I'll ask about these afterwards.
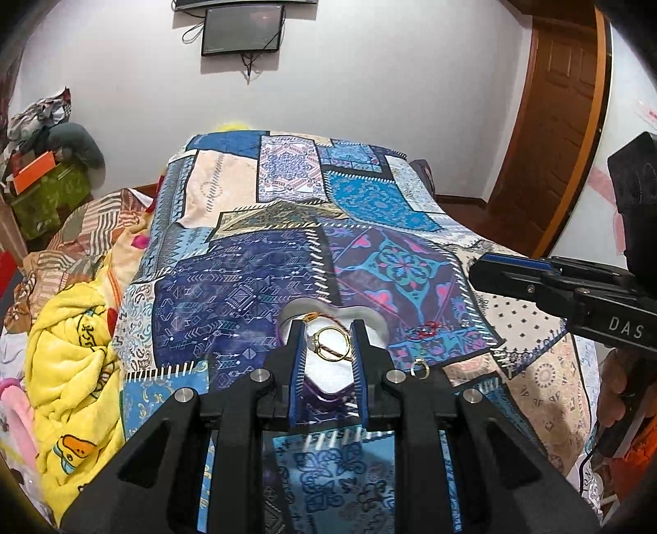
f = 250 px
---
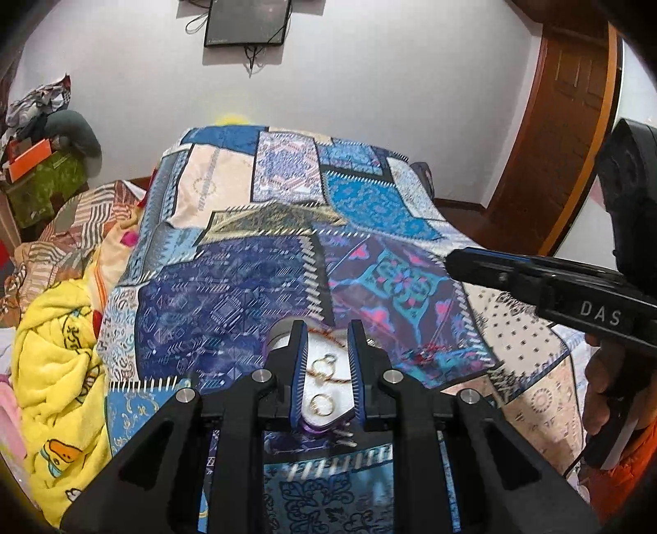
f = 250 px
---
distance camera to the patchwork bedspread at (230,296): 240 mm
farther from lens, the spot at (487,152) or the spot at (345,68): The spot at (487,152)
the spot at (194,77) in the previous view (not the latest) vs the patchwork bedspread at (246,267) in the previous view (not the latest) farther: The spot at (194,77) in the previous view (not the latest)
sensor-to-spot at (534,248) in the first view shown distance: 1460 mm
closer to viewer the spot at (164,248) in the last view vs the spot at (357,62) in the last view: The spot at (164,248) in the last view
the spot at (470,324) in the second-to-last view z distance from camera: 288 mm
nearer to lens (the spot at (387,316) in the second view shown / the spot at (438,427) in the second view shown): The spot at (438,427) in the second view shown
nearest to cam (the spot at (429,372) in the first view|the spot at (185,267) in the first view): The spot at (429,372) in the first view
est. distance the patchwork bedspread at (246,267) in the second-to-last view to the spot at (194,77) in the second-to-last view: 1313 mm
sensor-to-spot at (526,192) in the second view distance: 1476 mm
